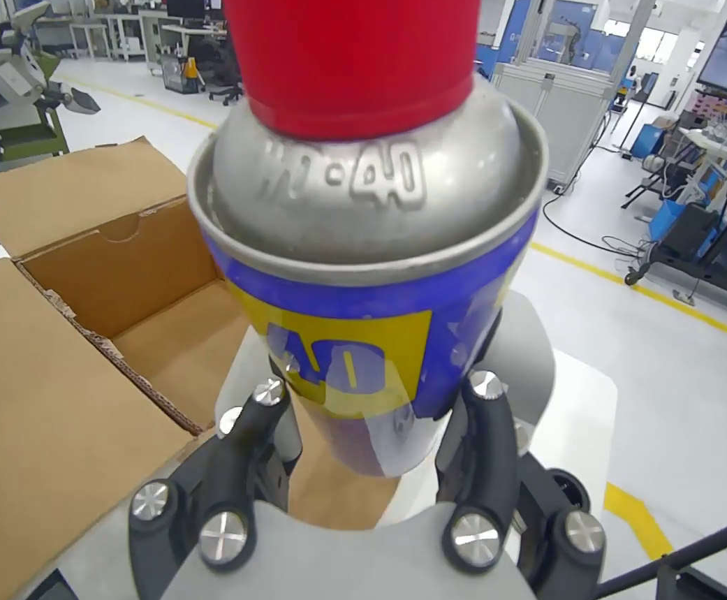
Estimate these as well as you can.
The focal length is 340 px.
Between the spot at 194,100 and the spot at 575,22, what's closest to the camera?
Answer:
spot at 575,22
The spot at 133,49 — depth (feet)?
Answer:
15.4
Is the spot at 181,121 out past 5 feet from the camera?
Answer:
yes
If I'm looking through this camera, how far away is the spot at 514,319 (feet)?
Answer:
0.3
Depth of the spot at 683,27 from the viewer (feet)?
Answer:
12.5
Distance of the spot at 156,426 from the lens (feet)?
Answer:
0.7
